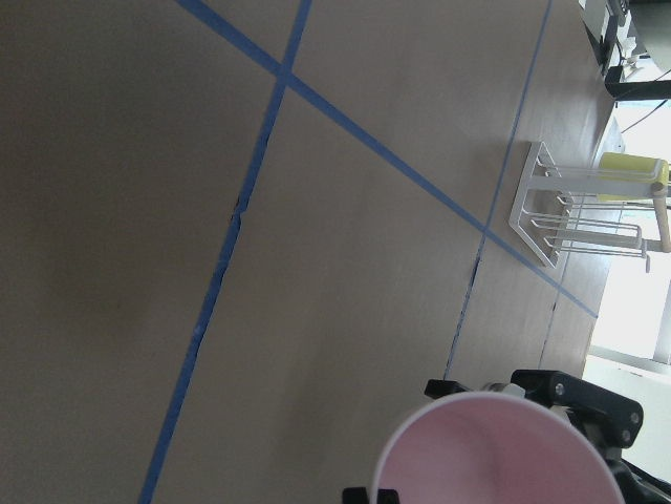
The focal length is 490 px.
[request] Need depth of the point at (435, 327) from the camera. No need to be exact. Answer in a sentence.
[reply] Measured from the camera, the point at (435, 327) is 0.58 metres away.
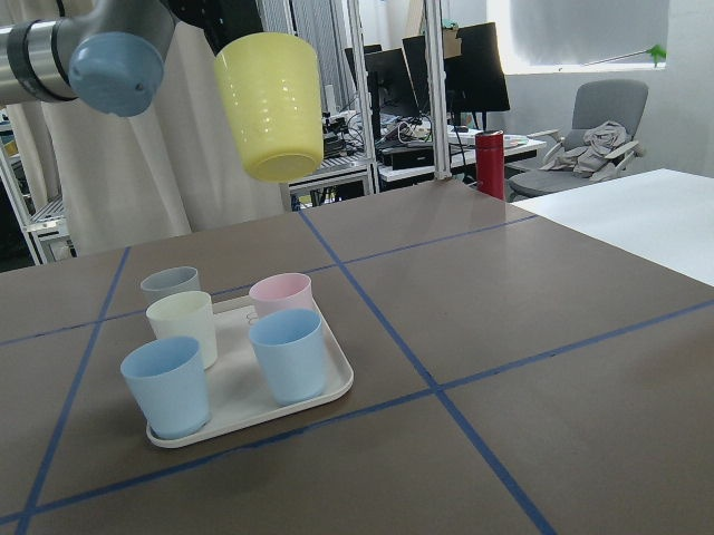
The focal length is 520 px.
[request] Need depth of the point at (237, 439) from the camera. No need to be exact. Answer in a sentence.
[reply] Measured from the camera, the point at (237, 439) is 0.51 metres away.
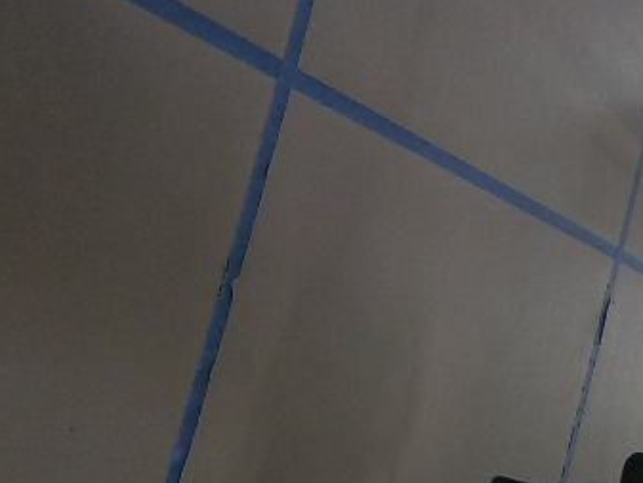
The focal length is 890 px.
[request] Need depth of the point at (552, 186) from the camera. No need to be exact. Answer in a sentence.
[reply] Measured from the camera, the point at (552, 186) is 0.62 metres away.
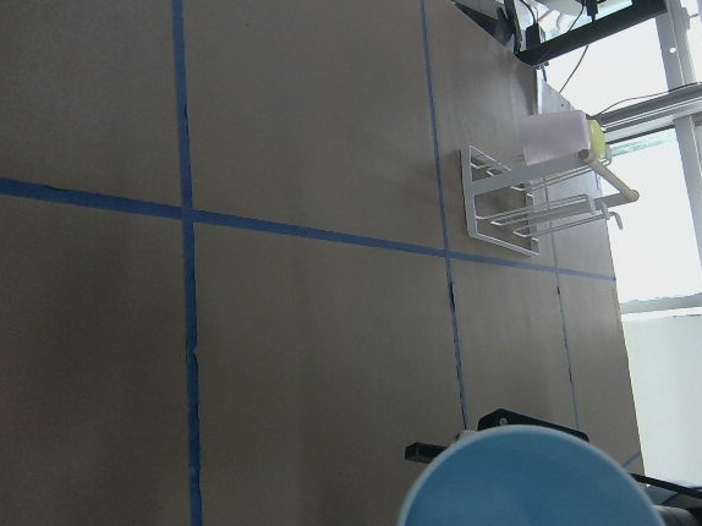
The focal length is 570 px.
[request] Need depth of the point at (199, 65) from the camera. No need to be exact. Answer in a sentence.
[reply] Measured from the camera, the point at (199, 65) is 0.46 metres away.
